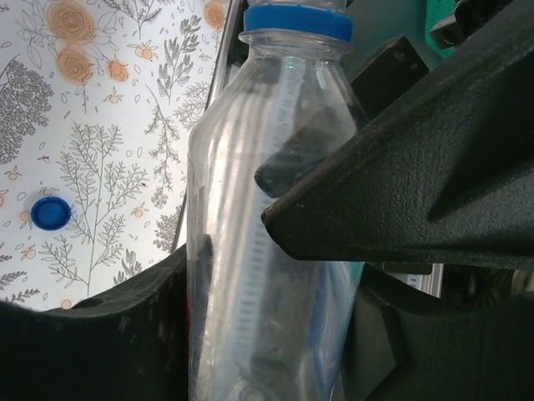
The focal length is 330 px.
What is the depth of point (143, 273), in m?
0.100
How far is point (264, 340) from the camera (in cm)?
8.4
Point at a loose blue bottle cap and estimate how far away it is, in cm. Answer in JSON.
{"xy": [50, 212], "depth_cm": 29.3}
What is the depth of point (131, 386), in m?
0.069
